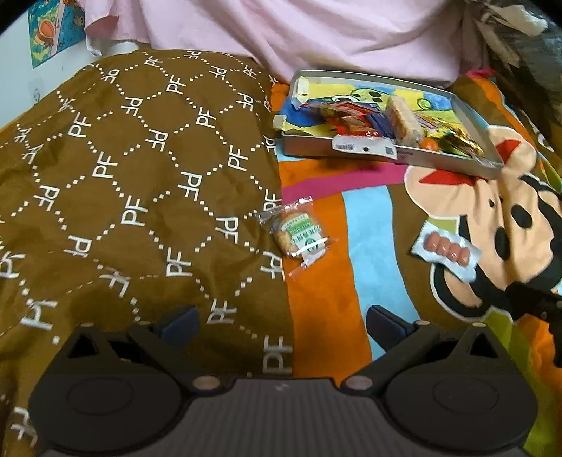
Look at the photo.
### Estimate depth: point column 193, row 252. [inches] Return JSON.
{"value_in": 10.2}

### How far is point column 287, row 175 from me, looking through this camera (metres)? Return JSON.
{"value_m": 0.345}

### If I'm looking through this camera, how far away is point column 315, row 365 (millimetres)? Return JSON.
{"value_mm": 189}

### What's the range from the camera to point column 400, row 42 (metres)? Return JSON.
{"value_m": 0.402}

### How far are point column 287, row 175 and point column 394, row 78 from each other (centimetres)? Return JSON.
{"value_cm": 37.1}

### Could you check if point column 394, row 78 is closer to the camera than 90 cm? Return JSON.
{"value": true}

